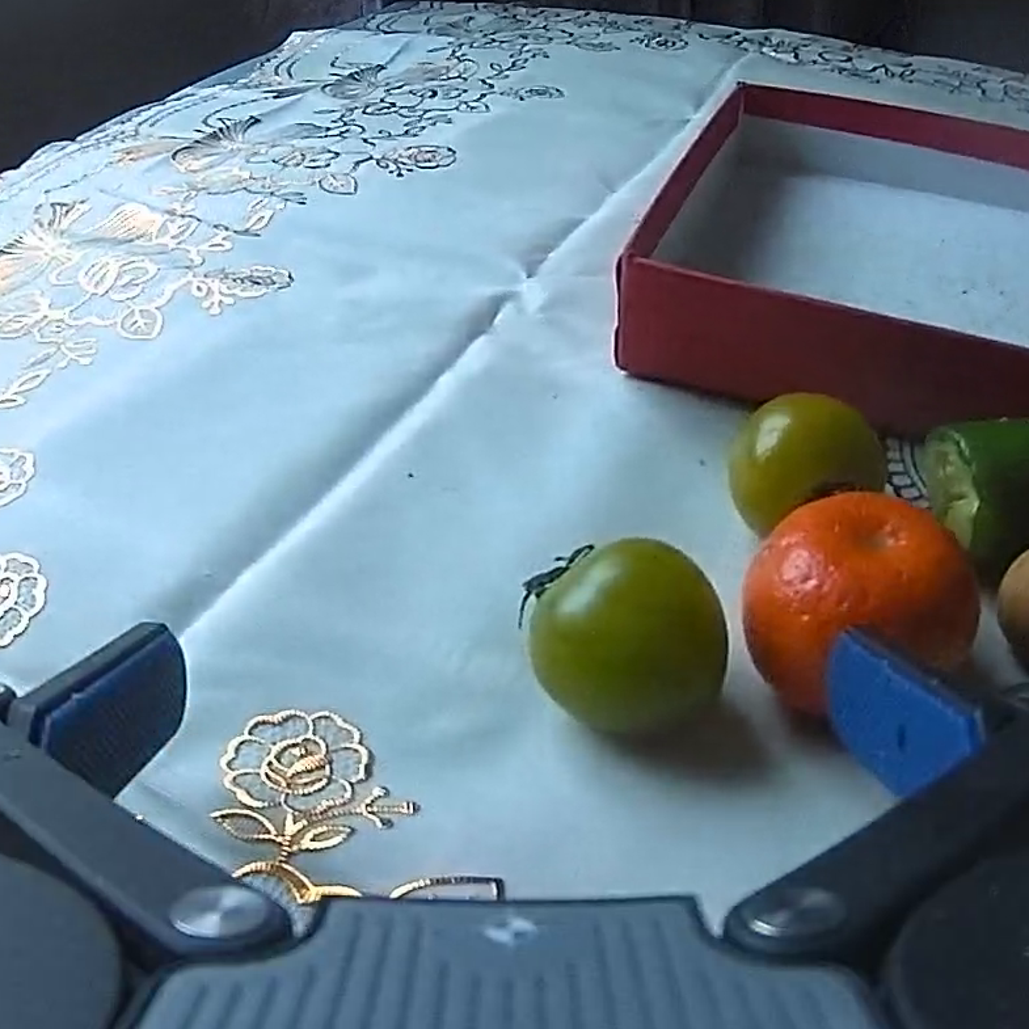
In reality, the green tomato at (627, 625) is 1.3 inches wide.
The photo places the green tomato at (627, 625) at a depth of 6.2 inches.
